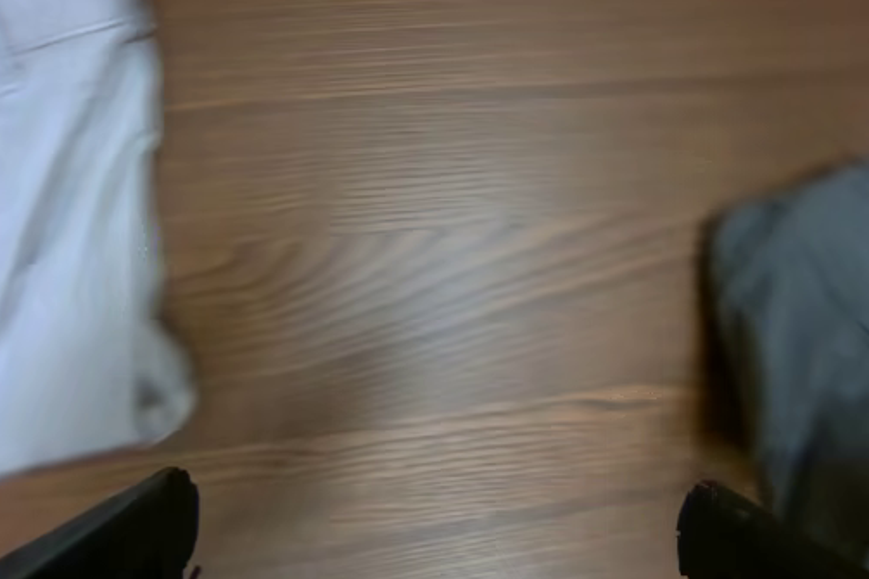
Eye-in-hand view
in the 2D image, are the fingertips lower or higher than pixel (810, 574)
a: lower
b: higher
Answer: b
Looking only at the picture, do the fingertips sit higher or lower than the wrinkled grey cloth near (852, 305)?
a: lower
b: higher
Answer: a
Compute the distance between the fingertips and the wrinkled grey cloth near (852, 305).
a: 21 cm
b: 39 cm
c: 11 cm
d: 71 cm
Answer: b
